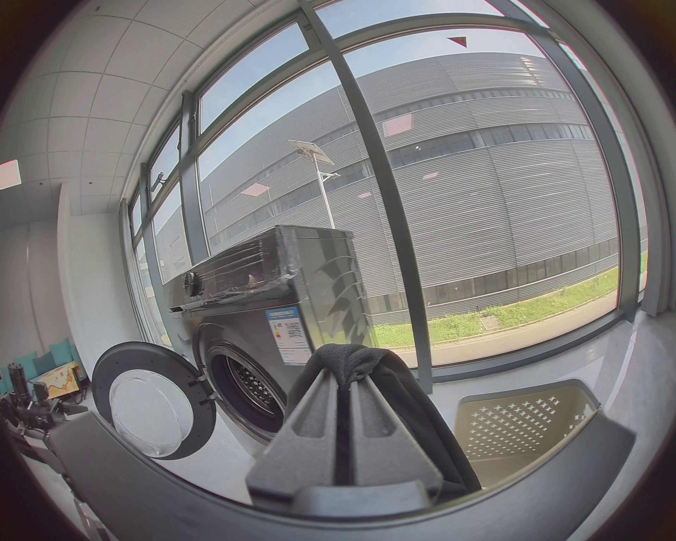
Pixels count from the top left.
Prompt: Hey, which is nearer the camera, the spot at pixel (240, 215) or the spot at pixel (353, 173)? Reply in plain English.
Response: It looks like the spot at pixel (353, 173) is nearer.

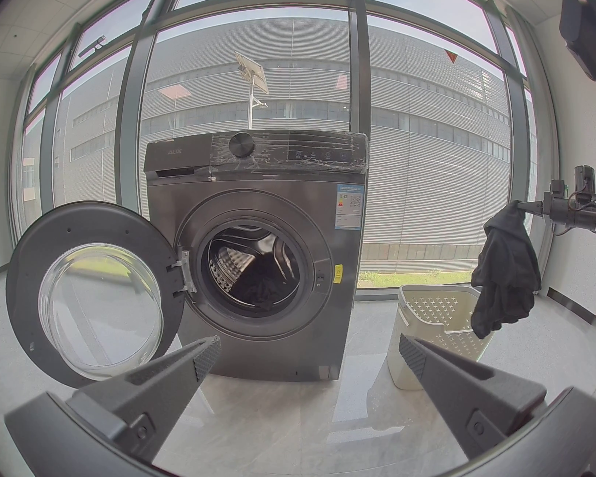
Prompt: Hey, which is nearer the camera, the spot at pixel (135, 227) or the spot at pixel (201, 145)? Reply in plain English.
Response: It looks like the spot at pixel (135, 227) is nearer.

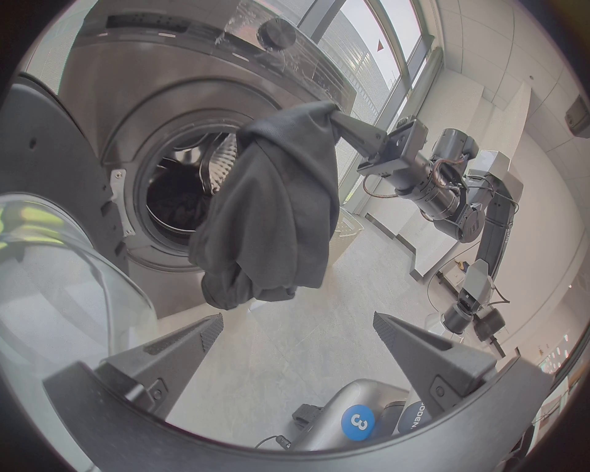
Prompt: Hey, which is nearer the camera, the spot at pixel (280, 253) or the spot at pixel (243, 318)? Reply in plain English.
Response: It looks like the spot at pixel (280, 253) is nearer.

